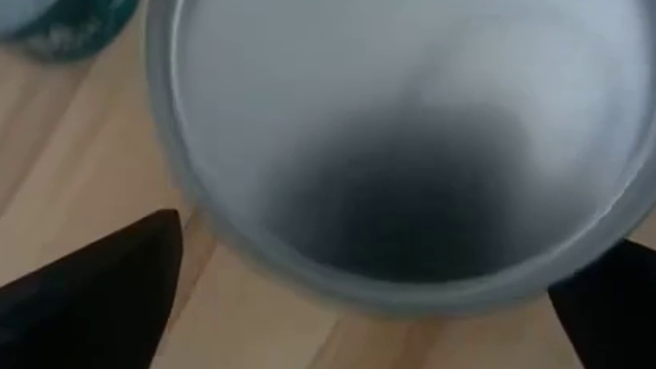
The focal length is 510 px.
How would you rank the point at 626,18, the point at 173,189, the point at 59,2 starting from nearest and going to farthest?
the point at 626,18
the point at 59,2
the point at 173,189

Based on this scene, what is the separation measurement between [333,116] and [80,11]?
0.110 metres

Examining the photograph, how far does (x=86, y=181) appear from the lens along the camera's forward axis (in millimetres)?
165

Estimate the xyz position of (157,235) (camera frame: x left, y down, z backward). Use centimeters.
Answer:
(3.0, 0.9, -9.1)

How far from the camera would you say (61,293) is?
0.068 m

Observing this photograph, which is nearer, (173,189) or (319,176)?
(319,176)

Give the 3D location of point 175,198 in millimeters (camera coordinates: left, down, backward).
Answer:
(48, 4, -162)

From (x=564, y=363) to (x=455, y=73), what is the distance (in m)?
0.110

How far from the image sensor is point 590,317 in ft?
0.306

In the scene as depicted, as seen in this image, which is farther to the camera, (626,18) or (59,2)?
(59,2)

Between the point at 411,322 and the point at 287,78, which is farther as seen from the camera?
the point at 411,322

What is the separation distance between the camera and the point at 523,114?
2.99 inches

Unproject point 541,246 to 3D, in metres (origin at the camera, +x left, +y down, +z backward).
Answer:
(-0.031, 0.009, -0.075)

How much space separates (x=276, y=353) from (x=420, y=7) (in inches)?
4.53

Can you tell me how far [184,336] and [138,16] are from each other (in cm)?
10.5

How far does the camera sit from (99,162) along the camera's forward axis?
165mm

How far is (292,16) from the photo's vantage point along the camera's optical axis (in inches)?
3.09

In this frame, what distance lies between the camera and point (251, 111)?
0.079 m

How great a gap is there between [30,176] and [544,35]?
160 mm

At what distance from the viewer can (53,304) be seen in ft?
0.214

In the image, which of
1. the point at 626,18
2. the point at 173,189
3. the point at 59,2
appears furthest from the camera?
the point at 173,189

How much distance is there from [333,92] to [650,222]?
11.9 cm

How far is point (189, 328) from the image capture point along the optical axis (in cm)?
15.9
